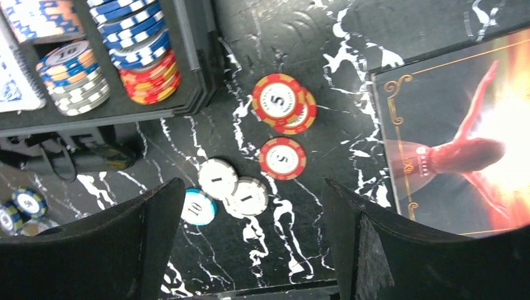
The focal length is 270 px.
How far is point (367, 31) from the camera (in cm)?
18.0
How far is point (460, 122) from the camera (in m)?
0.186
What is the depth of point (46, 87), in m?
0.182
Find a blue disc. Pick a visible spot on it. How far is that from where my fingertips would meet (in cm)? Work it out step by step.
Where the fingertips would meet: at (251, 184), depth ~ 14.9 cm
Blue disc: at (28, 200), depth ~ 31.1 cm
Forward = object depth - fingertip depth = 31.1 - 14.9 = 16.2 cm
Right of the fingertips ~ -26.7 cm
Down from the fingertips ~ 3.8 cm
Distance = sqrt(forward**2 + right**2 + down**2) = sqrt(16.2**2 + (-26.7)**2 + 3.8**2) = 31.5 cm
